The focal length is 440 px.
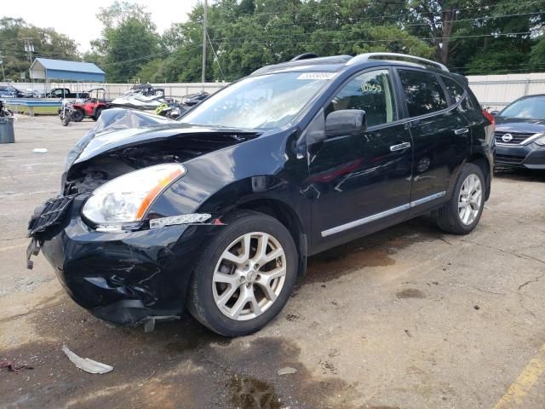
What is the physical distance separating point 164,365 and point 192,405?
15.7 inches

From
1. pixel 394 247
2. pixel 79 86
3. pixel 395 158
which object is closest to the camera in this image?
pixel 395 158

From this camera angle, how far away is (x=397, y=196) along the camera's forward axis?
3.75 meters

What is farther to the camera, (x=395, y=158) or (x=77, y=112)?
(x=77, y=112)

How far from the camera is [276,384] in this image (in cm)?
235

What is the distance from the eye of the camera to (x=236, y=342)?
2734 millimetres

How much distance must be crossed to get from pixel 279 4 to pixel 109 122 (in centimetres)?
4465

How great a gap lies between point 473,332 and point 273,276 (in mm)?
1337

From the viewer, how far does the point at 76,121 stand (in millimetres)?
24109

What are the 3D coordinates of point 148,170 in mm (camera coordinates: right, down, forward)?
(-706, -192, 2508)

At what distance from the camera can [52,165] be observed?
9.54m

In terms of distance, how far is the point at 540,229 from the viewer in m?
5.05

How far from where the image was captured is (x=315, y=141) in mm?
3027

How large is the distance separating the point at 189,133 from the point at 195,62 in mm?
55808

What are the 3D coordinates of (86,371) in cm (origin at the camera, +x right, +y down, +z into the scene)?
(-105, 94, 247)

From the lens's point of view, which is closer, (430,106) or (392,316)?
(392,316)

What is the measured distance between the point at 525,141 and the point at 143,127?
718 centimetres

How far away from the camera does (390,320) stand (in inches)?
118

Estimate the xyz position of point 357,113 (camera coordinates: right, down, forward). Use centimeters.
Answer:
(58, -62, 300)

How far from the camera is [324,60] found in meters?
3.80

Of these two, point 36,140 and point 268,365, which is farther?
point 36,140

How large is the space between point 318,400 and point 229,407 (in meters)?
0.45

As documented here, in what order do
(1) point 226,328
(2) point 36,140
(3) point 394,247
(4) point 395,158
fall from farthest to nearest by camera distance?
(2) point 36,140 → (3) point 394,247 → (4) point 395,158 → (1) point 226,328
